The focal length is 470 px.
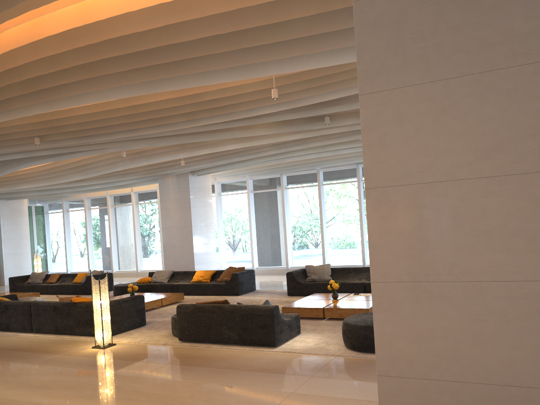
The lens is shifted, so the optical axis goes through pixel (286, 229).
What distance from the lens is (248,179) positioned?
55.4 feet

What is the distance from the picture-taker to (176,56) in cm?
542

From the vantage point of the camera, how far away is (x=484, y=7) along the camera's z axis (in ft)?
9.10

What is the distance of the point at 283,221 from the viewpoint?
1634 centimetres

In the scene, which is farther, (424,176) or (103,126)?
(103,126)

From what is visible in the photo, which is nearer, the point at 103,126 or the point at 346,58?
the point at 346,58

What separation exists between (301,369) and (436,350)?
2.71 m

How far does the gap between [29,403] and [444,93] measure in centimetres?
491

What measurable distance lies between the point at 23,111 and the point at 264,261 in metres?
11.0

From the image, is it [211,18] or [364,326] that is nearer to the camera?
[211,18]

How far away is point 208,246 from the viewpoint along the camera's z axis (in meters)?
15.8

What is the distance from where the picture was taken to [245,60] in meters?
5.47

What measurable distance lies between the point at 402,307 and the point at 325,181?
512 inches

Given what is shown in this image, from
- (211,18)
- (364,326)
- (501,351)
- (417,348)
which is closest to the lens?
(501,351)

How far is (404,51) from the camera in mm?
2981

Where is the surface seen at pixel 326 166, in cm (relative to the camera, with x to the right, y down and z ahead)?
(135, -208, 1558)

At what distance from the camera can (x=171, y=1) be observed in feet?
15.9

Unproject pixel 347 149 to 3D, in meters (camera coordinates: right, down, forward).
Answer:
(1.61, -2.11, 12.35)

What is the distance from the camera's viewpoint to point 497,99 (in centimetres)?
276

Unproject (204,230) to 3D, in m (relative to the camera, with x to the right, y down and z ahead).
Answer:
(-2.72, 0.02, 15.64)

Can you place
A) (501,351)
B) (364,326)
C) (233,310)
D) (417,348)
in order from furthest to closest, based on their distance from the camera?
(233,310)
(364,326)
(417,348)
(501,351)

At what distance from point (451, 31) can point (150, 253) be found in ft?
58.4

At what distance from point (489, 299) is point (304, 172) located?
44.3 feet
